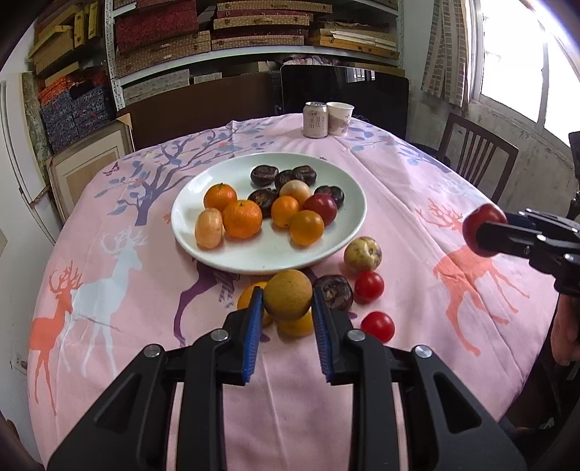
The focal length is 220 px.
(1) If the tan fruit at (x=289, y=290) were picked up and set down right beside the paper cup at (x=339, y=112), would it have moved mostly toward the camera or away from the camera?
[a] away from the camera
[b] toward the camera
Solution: a
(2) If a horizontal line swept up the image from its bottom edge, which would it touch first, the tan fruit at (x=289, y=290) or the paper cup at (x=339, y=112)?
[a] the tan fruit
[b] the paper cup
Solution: a
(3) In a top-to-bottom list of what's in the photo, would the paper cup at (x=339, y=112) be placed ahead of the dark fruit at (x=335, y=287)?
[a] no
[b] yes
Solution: b
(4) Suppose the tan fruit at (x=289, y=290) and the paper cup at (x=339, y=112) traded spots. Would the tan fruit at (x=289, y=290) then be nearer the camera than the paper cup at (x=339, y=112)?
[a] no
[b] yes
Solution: a
